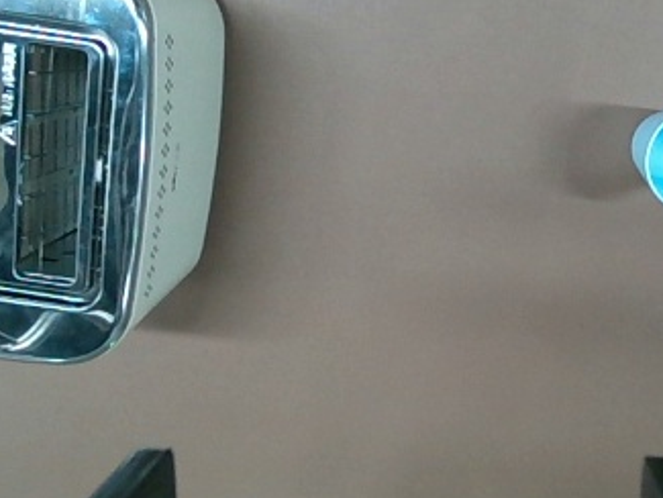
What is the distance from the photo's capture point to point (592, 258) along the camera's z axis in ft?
2.09

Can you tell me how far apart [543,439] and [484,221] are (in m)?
0.20

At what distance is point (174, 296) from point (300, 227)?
0.12m

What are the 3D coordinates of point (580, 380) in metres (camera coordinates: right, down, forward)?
(0.215, 0.114, 0.666)

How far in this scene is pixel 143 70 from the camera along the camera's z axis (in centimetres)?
46.5

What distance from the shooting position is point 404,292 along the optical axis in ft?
2.18

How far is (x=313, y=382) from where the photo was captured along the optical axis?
696 millimetres

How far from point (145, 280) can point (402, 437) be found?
0.949ft

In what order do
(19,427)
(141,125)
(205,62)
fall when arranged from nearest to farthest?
1. (141,125)
2. (205,62)
3. (19,427)

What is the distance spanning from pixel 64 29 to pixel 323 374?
0.36 m

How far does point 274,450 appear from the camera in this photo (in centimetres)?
71.7

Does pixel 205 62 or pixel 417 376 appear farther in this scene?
pixel 417 376

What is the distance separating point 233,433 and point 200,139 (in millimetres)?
274

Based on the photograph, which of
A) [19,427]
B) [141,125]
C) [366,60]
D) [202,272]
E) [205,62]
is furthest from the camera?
[19,427]

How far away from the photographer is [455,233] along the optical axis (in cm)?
64.7

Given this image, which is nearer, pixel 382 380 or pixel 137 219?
pixel 137 219

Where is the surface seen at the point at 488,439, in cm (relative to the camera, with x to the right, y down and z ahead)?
(13.8, 16.7, 69.0)

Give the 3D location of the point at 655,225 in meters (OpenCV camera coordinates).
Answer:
(0.268, -0.019, 0.623)

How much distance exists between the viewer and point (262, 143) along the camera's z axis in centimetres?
64.9

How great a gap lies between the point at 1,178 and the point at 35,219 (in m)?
0.03

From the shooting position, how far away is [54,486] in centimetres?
75.1

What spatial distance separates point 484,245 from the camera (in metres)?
0.65

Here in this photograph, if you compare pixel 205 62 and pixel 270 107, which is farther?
pixel 270 107
